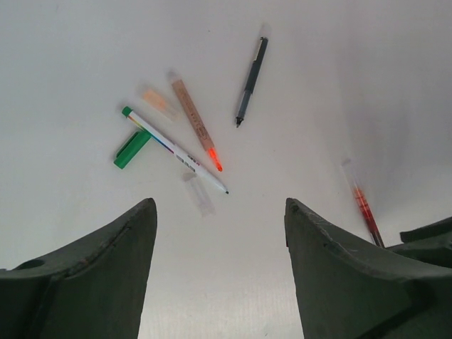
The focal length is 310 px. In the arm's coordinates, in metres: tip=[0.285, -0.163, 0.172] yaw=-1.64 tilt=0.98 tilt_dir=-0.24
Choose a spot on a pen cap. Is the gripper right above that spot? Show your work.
Pen cap: pixel (196, 189)
Spot straight below the gripper: (181, 200)
Error right in the image ~ 0.015 m
Error up in the image ~ 0.011 m
Image right, in the arm's axes = (cos(yaw), sin(yaw)) = (cos(-1.64), sin(-1.64)) = (-0.069, -0.998)
Image up, in the arm's axes = (-sin(yaw), cos(yaw)) = (0.998, -0.069)
Move = error right * image right + error up * image up = 0.015 * (-0.069, -0.998) + 0.011 * (0.998, -0.069) = (0.010, -0.016) m
Goal = tip + move = (0.285, -0.163) + (0.010, -0.016) = (0.295, -0.179) m
Length of the move = sqrt(0.010**2 + (-0.016)**2) = 0.019 m
Lined up (within 0.02 m)? 0.019 < 0.02, so yes
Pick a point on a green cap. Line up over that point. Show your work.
Green cap: pixel (141, 136)
Spot straight below the gripper: (181, 200)
Error right in the image ~ -0.039 m
Error up in the image ~ 0.063 m
Image right, in the arm's axes = (cos(yaw), sin(yaw)) = (cos(-1.64), sin(-1.64)) = (-0.069, -0.998)
Image up, in the arm's axes = (-sin(yaw), cos(yaw)) = (0.998, -0.069)
Move = error right * image right + error up * image up = -0.039 * (-0.069, -0.998) + 0.063 * (0.998, -0.069) = (0.066, 0.035) m
Goal = tip + move = (0.285, -0.163) + (0.066, 0.035) = (0.351, -0.128) m
Length of the move = sqrt(0.066**2 + 0.035**2) = 0.075 m
Lined up before moving (within 0.02 m)? 0.075 >= 0.02, so no
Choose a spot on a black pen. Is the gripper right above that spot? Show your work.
Black pen: pixel (258, 59)
Spot straight below the gripper: (181, 200)
Error right in the image ~ 0.084 m
Error up in the image ~ 0.153 m
Image right, in the arm's axes = (cos(yaw), sin(yaw)) = (cos(-1.64), sin(-1.64)) = (-0.069, -0.998)
Image up, in the arm's axes = (-sin(yaw), cos(yaw)) = (0.998, -0.069)
Move = error right * image right + error up * image up = 0.084 * (-0.069, -0.998) + 0.153 * (0.998, -0.069) = (0.147, -0.094) m
Goal = tip + move = (0.285, -0.163) + (0.147, -0.094) = (0.432, -0.257) m
Length of the move = sqrt(0.147**2 + (-0.094)**2) = 0.174 m
Lined up (within 0.02 m)? 0.174 >= 0.02, so no
